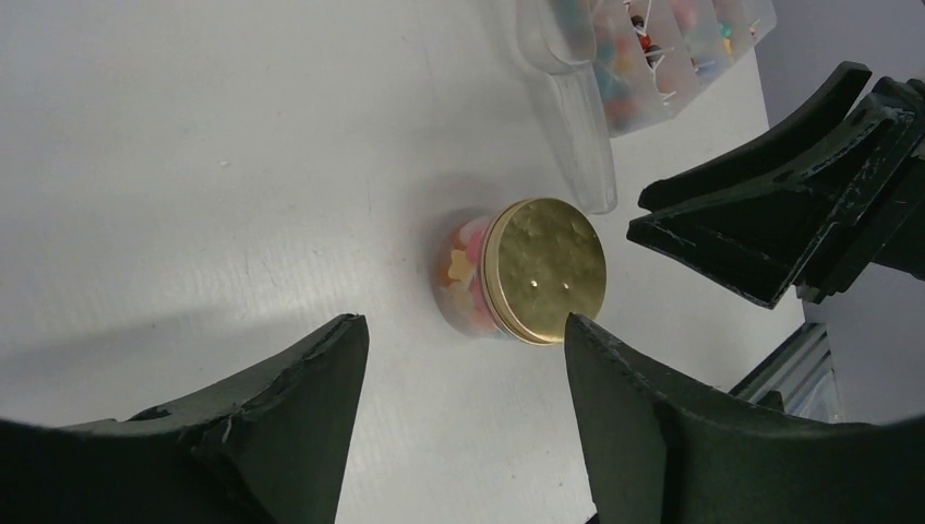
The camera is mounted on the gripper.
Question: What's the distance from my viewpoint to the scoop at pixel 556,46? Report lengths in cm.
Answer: 38.0 cm, roughly.

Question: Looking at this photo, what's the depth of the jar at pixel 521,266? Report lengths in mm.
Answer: 254 mm from the camera.

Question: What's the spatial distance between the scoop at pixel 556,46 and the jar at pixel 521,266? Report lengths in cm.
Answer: Approximately 22.2 cm.

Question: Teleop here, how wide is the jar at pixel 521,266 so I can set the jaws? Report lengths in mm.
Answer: Around 105 mm, I'd say.

